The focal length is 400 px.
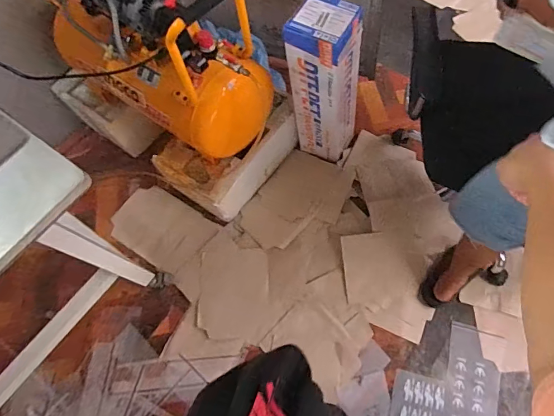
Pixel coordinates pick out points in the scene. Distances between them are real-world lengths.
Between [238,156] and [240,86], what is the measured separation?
0.261 meters

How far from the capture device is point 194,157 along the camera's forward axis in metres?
1.369

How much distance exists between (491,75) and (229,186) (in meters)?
0.827

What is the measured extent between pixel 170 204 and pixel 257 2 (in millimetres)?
821

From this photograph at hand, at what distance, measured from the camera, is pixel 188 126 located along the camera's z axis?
1121 mm

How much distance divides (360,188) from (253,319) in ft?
1.936

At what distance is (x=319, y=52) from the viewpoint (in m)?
0.968

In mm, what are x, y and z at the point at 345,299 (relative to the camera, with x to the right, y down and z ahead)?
(238, 295, 1353)

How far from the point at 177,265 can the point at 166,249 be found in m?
0.078

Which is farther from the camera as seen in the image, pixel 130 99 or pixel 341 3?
pixel 130 99

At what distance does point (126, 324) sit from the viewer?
4.749ft

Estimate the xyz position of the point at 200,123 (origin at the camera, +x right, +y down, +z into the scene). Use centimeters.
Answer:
(-19.5, -22.9, 109.5)

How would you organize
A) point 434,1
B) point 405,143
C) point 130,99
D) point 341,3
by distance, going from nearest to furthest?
point 341,3 < point 130,99 < point 405,143 < point 434,1

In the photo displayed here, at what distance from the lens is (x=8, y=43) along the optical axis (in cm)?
140.9

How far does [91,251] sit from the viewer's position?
4.052 ft

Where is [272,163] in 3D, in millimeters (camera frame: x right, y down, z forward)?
(-6, -172, 1511)

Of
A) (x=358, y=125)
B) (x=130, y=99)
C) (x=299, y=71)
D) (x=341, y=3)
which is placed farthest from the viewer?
(x=358, y=125)

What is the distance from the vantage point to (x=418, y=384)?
1268 mm

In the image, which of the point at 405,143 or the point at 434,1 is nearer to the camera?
the point at 405,143

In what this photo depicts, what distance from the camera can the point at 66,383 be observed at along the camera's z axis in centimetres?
140.9

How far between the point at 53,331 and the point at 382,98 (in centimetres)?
134.9

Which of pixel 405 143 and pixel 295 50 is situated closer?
pixel 295 50

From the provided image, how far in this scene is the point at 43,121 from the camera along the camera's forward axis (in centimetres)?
166.4
